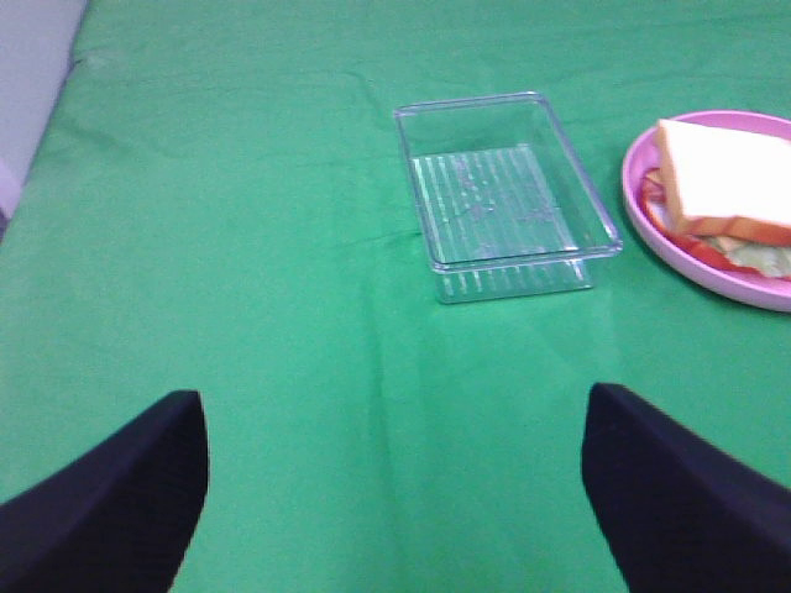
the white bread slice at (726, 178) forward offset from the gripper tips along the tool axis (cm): 33.9
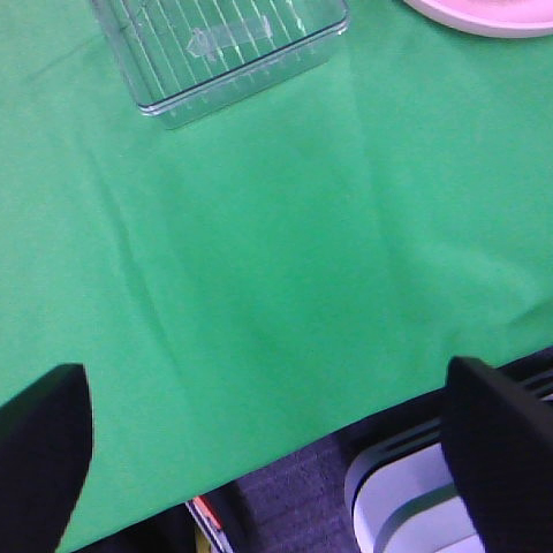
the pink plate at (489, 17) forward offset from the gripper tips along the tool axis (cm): 28.3
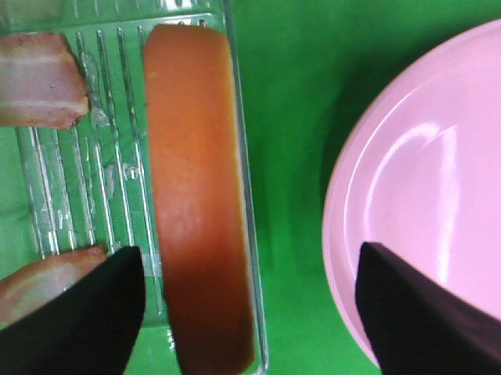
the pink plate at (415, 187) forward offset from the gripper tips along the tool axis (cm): 9.1
